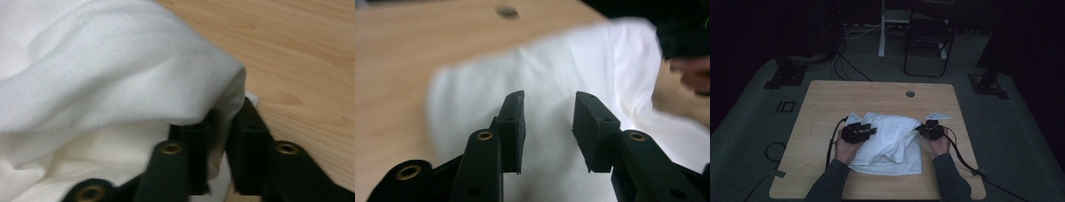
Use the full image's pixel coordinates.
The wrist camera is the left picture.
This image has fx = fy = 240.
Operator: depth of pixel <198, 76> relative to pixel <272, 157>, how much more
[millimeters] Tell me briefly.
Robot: Estimated 22 mm.
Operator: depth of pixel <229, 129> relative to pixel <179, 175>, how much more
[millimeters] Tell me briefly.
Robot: Estimated 29 mm.
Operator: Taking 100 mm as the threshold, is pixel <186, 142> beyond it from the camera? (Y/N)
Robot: N
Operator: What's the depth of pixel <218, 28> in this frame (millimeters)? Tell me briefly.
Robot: Pixel <218, 28> sits about 238 mm away.
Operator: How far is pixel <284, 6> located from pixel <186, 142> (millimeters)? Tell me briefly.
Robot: I'd say 231 mm.
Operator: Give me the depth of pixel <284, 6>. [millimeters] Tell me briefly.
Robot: 244 mm.
